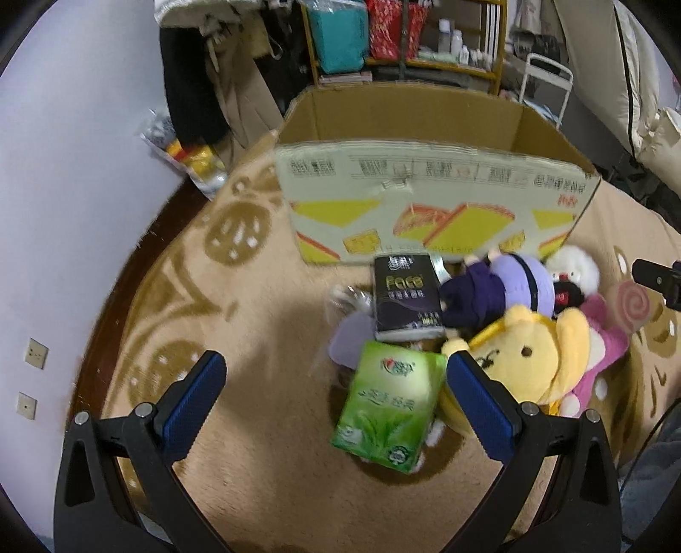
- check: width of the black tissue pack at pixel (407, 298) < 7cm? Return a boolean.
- true
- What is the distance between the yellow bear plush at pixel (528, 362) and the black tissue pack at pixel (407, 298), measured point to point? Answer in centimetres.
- 9cm
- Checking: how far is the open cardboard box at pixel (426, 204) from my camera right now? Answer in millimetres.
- 164mm
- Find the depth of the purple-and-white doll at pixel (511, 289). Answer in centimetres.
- 16cm
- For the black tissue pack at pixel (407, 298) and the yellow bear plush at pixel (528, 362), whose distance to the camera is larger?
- the black tissue pack
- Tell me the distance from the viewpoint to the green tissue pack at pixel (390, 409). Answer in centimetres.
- 13cm
